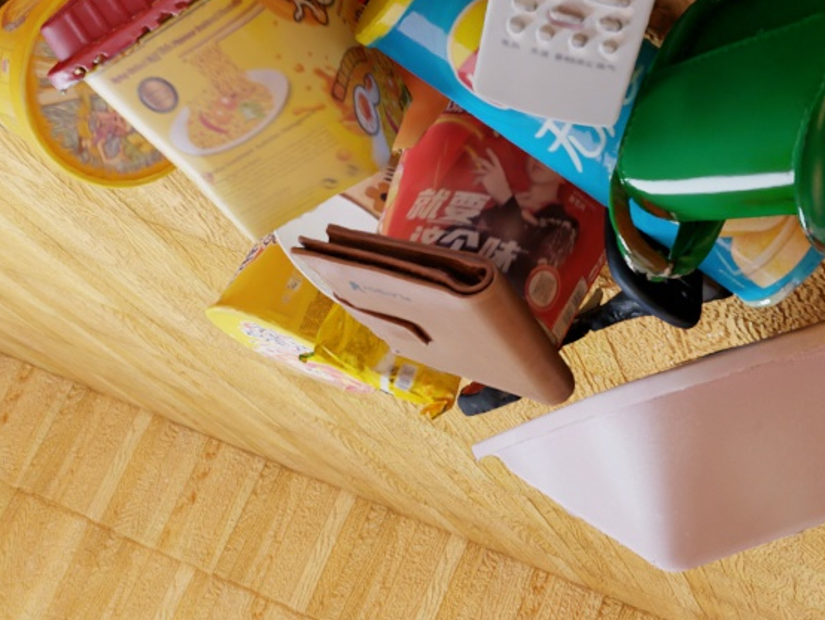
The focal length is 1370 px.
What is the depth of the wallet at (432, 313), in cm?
65.8
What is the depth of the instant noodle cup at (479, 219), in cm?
71.2
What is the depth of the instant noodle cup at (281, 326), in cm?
101.3
